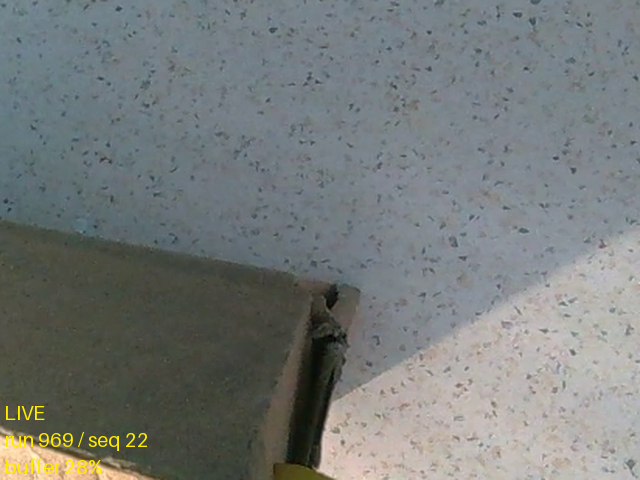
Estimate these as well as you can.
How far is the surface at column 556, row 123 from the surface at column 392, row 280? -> 0.093 meters
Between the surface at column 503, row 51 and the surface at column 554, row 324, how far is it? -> 0.114 meters
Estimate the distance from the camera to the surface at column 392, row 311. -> 0.260 meters
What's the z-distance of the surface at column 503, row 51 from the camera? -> 0.265 meters
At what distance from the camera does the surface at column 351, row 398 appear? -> 0.258 meters
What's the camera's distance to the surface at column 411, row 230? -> 0.262 meters
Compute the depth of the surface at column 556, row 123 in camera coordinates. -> 0.261 meters
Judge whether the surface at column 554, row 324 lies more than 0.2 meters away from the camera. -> Yes
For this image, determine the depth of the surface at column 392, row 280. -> 0.261 meters
